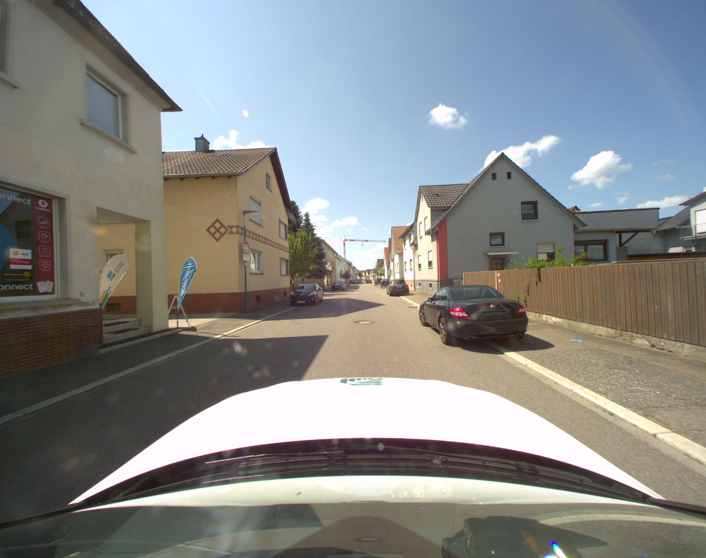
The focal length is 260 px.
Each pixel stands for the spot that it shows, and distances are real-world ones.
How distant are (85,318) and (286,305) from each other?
35.6 ft

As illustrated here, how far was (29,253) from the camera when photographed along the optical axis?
4.91 meters

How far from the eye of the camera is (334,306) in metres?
15.3

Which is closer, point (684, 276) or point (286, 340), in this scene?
point (684, 276)

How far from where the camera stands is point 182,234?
41.1ft

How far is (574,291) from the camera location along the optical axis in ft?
22.1

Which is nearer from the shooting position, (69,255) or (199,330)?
(69,255)

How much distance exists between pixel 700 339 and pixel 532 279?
422 cm

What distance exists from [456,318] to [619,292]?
3.48 meters

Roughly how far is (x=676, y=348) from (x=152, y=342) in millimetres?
10943

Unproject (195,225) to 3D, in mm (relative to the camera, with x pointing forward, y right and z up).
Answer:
(12556, -7702, 2434)

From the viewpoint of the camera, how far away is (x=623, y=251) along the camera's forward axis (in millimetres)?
22004

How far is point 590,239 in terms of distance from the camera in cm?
1910

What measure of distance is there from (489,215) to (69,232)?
2017cm

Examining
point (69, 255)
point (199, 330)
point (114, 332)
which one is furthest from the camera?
point (199, 330)

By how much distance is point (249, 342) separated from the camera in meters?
6.76

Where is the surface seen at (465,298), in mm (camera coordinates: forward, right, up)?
(5706, 2320, -446)

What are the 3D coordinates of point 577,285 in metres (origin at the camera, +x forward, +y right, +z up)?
(6.67, 5.54, -0.21)

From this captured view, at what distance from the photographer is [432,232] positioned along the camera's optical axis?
19349mm

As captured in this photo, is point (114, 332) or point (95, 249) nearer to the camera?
point (95, 249)

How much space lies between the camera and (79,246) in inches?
221

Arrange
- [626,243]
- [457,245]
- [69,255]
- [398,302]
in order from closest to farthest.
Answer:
[69,255]
[398,302]
[457,245]
[626,243]

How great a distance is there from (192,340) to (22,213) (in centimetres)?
643
